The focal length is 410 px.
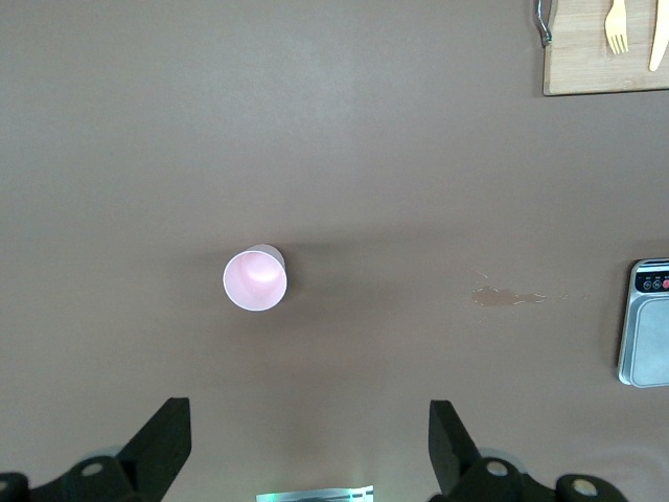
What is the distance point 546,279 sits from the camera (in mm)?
598

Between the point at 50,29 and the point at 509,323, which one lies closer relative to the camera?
the point at 50,29

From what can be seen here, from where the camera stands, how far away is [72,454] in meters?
0.624

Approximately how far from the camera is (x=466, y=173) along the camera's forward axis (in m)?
0.552

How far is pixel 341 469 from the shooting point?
65.9 cm

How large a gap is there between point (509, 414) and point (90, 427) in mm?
657

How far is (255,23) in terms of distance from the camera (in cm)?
49.1

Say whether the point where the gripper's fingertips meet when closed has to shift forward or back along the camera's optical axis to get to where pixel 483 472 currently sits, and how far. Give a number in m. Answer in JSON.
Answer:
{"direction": "back", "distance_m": 0.061}

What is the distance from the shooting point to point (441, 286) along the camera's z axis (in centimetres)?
59.1

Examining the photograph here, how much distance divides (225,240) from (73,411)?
0.358 metres

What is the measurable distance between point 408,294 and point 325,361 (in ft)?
0.524

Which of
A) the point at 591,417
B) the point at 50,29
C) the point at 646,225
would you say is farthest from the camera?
the point at 591,417

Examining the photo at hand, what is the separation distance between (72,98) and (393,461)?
699 millimetres

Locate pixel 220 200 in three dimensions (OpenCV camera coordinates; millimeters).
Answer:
(-158, -74, 543)

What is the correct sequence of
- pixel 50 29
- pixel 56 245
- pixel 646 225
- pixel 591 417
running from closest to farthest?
pixel 50 29, pixel 56 245, pixel 646 225, pixel 591 417

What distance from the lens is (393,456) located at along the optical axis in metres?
0.659

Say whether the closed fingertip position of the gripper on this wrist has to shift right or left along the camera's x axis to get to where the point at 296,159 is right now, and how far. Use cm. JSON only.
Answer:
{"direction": "left", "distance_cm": 4.4}

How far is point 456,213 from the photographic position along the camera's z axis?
56.5cm

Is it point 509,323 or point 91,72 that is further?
point 509,323

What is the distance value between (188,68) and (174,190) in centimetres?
15.4

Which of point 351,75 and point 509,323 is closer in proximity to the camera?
point 351,75

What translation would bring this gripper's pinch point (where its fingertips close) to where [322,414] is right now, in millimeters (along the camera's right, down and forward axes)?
(-14, 187, 468)

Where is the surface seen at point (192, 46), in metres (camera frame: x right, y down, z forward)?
(-0.178, -0.256, 0.493)

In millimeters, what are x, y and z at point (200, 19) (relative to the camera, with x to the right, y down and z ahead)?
(-167, -286, 486)

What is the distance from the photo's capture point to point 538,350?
62.6cm

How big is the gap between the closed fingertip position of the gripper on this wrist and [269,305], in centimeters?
34.6

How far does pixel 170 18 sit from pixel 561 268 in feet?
2.044
